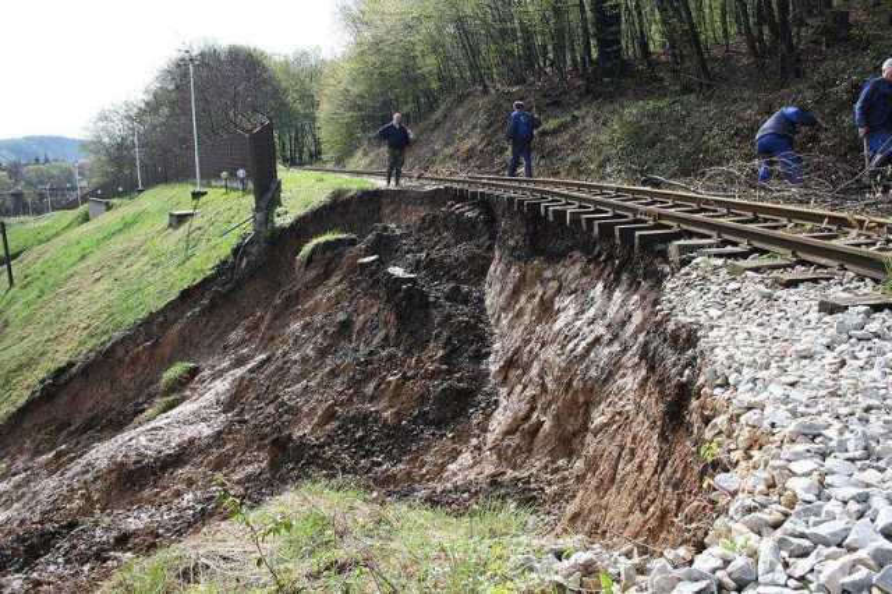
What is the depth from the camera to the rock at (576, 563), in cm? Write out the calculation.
Edges: (559, 565), (599, 562)
Physical span across the line of sight ≈ 19.9 cm
Span in the image = √((599 − 559)² + (565 − 562)²) = 40 px
Focal length ≈ 720 px
Depth = focal length × physical span ÷ span in the image = 720 × 19.9 ÷ 40 = 358.2 cm
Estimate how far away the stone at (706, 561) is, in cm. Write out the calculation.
Edges: (694, 558), (722, 568)
Physical span across the line of sight ≈ 12.4 cm
Span in the image = √((722 − 694)² + (568 − 558)²) = 30 px
Depth = focal length × physical span ÷ span in the image = 720 × 12.4 ÷ 30 = 297.6 cm
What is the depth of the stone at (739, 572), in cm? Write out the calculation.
Edges: (731, 580), (753, 560)
Physical span across the line of sight ≈ 11.9 cm
Span in the image = √((753 − 731)² + (580 − 560)²) = 30 px
Depth = focal length × physical span ÷ span in the image = 720 × 11.9 ÷ 30 = 285.6 cm
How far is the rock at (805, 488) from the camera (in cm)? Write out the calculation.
Edges: (785, 486), (821, 486)
Physical span across the line of sight ≈ 15.9 cm
Span in the image = 821 − 785 = 36 px
Depth = focal length × physical span ÷ span in the image = 720 × 15.9 ÷ 36 = 318.0 cm
